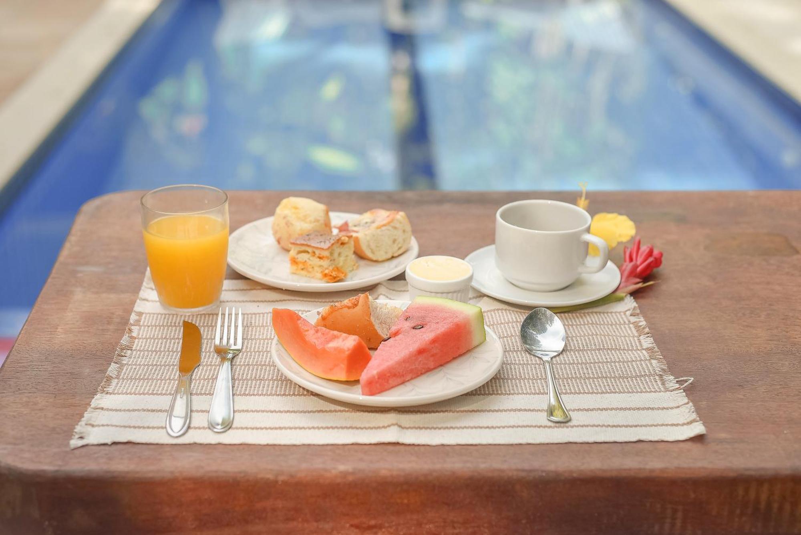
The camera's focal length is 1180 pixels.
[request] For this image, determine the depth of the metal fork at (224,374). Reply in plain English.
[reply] It's about 95.0 centimeters away.
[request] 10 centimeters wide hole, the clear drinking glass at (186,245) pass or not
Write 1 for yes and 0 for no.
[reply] 1
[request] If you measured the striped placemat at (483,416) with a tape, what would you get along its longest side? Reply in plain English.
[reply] Roughly 46.0 centimeters at its longest.
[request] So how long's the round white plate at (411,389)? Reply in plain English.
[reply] Somewhere around 17.2 centimeters.
